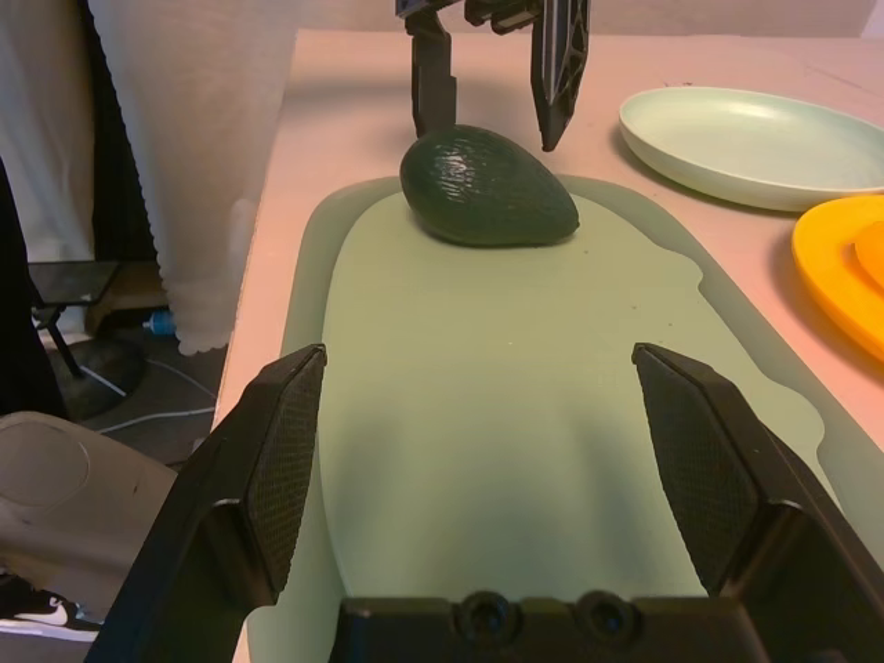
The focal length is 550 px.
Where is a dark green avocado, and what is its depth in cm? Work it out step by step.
Position in the image: (477, 192)
Opposite edges: (402, 186), (562, 186)
Span in the image = 562 - 402 = 160 px
True span ~ 8.6 cm
Distance from the camera = focal length * true span / span in the image = 550 * 8.6 / 160 = 29.6 cm
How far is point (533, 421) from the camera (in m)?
0.213
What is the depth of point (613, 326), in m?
0.255
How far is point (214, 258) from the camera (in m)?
1.154
